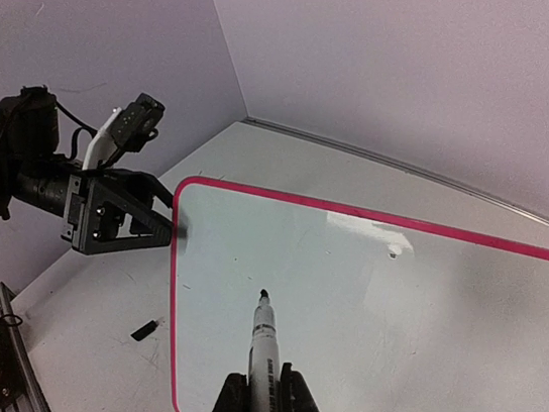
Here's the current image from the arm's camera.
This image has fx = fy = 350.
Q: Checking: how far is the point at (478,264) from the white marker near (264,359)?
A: Roughly 146 mm
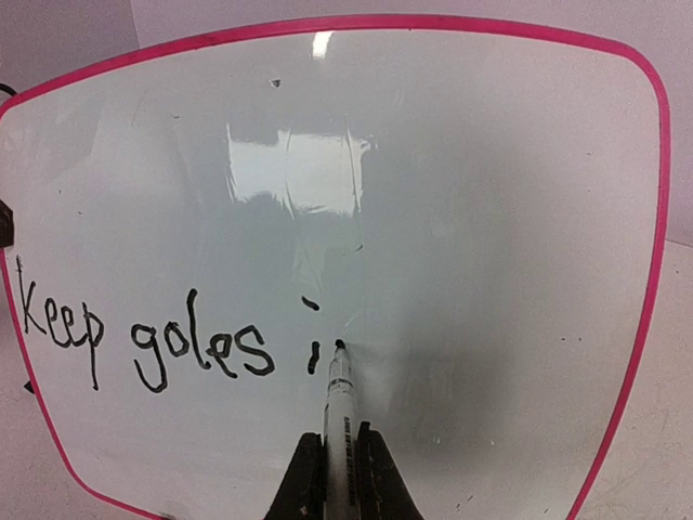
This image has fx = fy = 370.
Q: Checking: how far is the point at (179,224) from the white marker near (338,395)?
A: Roughly 91 mm
